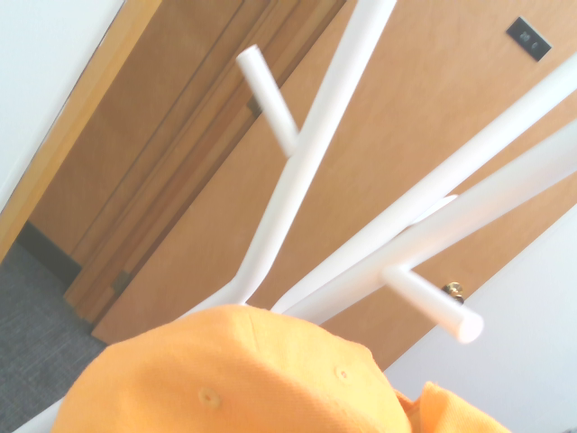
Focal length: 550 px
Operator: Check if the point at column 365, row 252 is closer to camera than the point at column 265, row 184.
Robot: yes
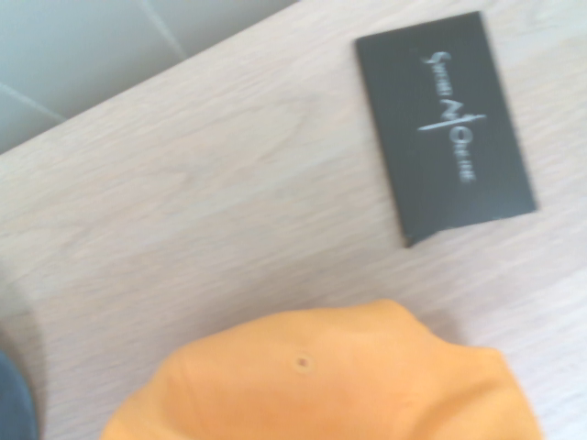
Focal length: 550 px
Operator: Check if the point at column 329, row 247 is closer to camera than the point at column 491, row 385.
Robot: no
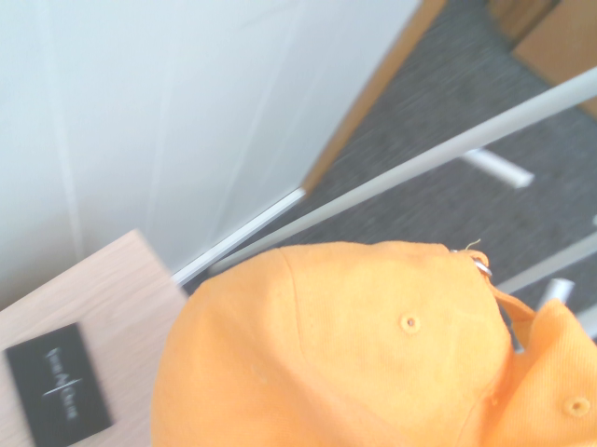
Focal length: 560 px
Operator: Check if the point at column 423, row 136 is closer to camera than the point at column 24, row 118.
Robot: no
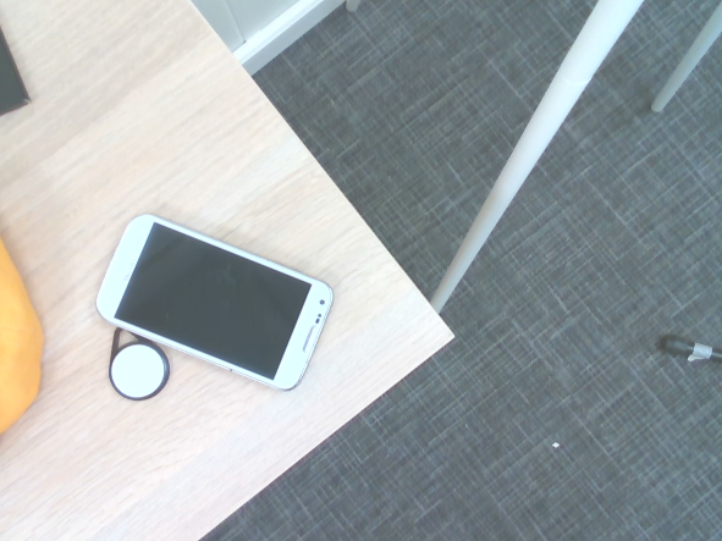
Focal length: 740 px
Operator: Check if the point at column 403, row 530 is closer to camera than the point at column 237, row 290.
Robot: no
